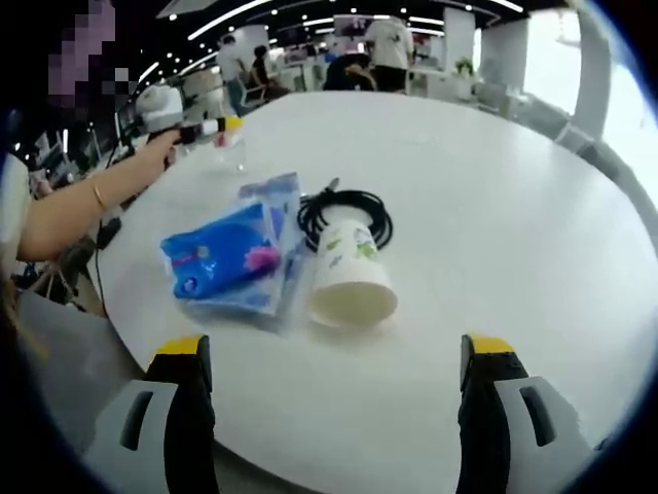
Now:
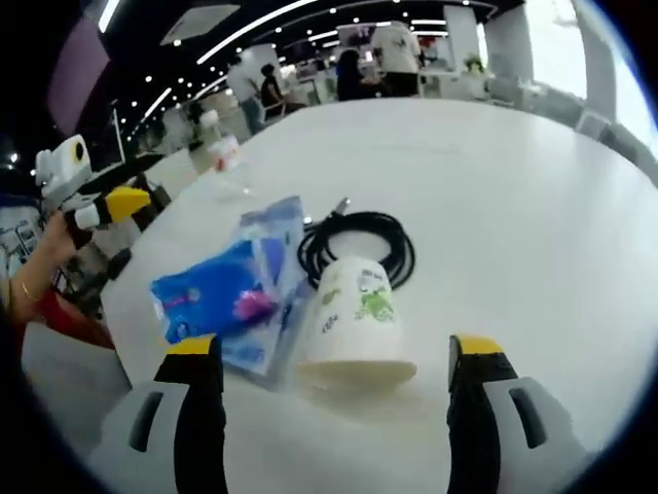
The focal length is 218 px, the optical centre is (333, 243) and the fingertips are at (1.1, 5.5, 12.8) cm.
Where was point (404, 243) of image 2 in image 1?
[384, 217]
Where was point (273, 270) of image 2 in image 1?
[276, 231]
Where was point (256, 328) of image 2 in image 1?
[262, 280]
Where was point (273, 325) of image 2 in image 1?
[278, 276]
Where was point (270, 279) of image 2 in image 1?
[275, 238]
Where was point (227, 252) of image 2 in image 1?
[237, 214]
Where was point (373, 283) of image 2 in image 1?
[364, 237]
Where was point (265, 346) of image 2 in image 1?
[271, 292]
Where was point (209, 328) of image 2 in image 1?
[216, 282]
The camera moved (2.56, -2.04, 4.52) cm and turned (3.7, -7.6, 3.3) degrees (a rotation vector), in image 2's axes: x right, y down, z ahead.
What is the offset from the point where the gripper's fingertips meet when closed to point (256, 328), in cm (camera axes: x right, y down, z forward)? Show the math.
In image 1: (262, 280)
Lens distortion: too large to triangulate
Estimated depth ≈ 17.3 cm
Right of the camera ≈ -6.7 cm
Down from the camera ≈ 7.5 cm
From the fingertips = (right, down, depth) - fingertips = (-6.7, 7.5, 17.3) - (1.1, 5.5, 12.8) = (-7.8, 2.0, 4.5) cm
Between the fingers? no
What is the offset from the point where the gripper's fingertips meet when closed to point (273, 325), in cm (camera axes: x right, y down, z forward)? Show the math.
In image 1: (278, 276)
Lens distortion: small
With the camera's turn undone = (278, 276) rotated by (-3.7, 7.6, -3.3) degrees = (310, 292)
Disparity in x = 310 - 273 = 37 px
Pixels from centre = 310 - 333 = -23 px
Depth = (focal length × move right - pixels from centre × move ahead) / disparity = (218 × 2.56 - (-23) × 4.52) / 37 = (558.08 - (-103.96)) / 37 = 662.04 / 37 = 17.9 cm
Right of the camera ≈ -5.3 cm
Down from the camera ≈ 7.3 cm
From the fingertips = (right, down, depth) - fingertips = (-5.3, 7.3, 17.9) - (1.1, 5.5, 12.8) = (-6.4, 1.8, 5.1) cm
Between the fingers? no
